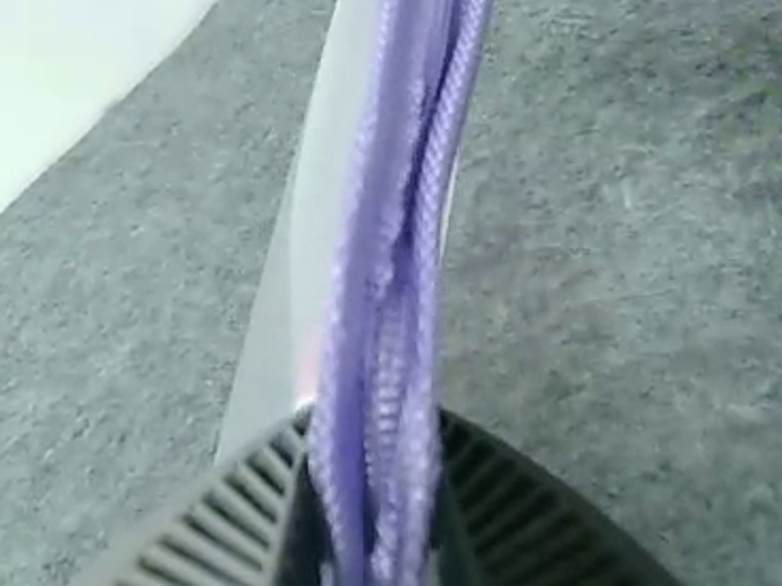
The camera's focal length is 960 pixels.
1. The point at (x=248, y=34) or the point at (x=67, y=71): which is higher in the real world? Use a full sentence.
The one that's higher is the point at (x=67, y=71).
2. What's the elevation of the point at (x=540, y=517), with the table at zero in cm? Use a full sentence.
Measured up from the table, the point at (x=540, y=517) is at 15.3 centimetres.
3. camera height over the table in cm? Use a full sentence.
The lens's height over the table is 24.6 centimetres.
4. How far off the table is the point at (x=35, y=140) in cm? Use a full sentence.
The point at (x=35, y=140) is 1.5 centimetres above the table.
